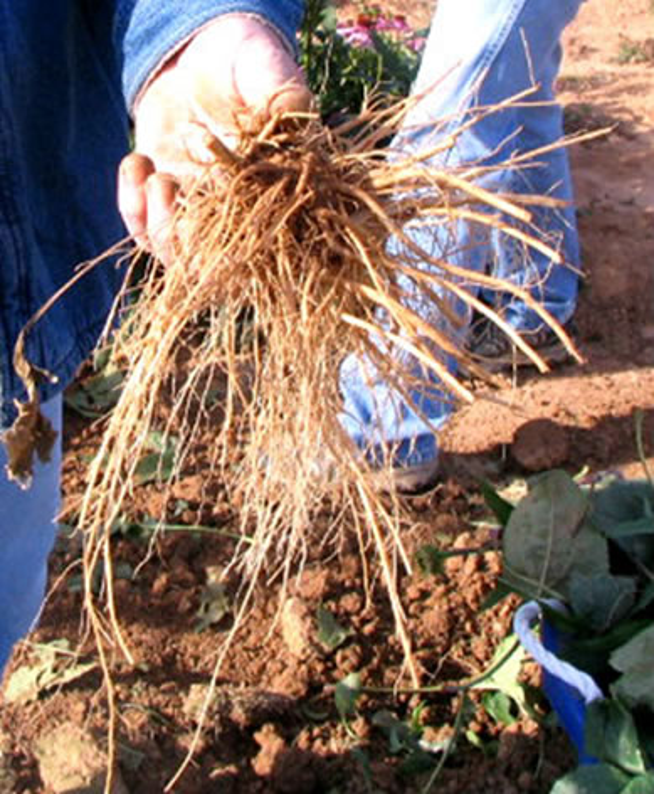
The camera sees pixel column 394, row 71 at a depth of 2.34 m.
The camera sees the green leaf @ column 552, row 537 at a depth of 1.28 m.
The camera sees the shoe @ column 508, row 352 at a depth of 1.95 m.
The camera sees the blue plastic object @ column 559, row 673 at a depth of 1.18 m.
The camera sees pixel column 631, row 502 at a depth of 1.34 m.
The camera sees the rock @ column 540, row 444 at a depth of 1.69 m.
